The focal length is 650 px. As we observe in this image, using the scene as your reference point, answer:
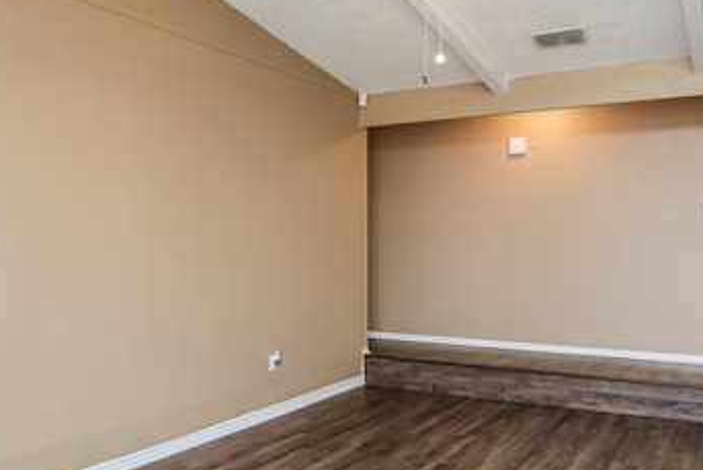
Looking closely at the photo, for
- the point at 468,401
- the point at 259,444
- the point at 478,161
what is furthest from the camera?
the point at 478,161

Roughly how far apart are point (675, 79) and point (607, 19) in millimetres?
760

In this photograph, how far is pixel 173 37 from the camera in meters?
4.05

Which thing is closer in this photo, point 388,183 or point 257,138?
point 257,138

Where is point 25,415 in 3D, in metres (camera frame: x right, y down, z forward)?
(-1.58, 0.88, 3.29)

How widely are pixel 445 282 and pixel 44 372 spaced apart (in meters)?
3.88

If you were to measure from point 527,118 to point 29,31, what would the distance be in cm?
415

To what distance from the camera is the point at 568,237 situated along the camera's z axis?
5.74 meters

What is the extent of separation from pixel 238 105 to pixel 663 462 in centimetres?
351

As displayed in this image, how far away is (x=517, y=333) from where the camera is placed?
19.6 feet

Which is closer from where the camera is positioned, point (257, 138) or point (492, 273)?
point (257, 138)

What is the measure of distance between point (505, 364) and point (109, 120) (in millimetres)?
3566

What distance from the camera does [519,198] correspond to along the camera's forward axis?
5.99 meters

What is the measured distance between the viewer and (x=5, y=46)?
10.6 feet

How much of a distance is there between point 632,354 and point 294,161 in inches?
130

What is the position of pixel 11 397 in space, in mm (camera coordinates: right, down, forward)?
(-1616, 776, 3235)

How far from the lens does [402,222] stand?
21.8ft

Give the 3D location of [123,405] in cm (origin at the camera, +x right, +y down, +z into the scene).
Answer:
(-127, 96, 377)

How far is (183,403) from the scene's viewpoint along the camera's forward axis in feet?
13.5

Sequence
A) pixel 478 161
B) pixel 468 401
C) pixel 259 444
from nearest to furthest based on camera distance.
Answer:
pixel 259 444, pixel 468 401, pixel 478 161

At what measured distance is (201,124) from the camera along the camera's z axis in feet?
13.9

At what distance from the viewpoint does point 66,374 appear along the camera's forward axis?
348 cm

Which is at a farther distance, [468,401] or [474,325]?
[474,325]
